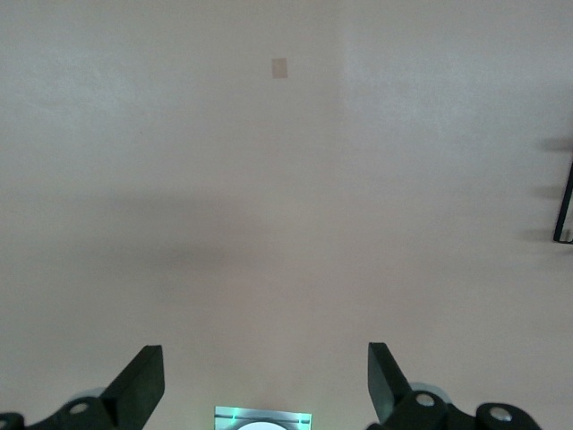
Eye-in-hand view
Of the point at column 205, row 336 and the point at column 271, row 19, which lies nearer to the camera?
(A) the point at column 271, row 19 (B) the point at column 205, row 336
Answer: A
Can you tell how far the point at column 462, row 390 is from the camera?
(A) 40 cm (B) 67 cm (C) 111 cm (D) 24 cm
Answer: B
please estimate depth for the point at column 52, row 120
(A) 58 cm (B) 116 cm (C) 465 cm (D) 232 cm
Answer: A
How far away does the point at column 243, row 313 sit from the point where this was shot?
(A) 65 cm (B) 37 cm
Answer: A
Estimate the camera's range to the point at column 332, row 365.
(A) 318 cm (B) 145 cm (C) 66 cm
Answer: C
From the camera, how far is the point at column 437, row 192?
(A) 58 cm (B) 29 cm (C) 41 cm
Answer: A
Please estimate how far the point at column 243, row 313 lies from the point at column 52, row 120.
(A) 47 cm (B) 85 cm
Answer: A
